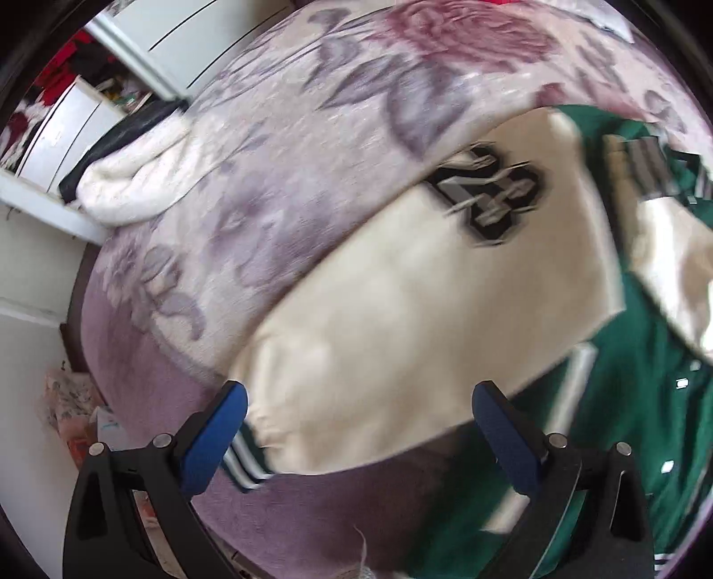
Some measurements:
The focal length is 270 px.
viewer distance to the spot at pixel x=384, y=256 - 24 cm
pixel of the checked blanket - not found
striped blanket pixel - striped blanket not visible
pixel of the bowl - no bowl visible
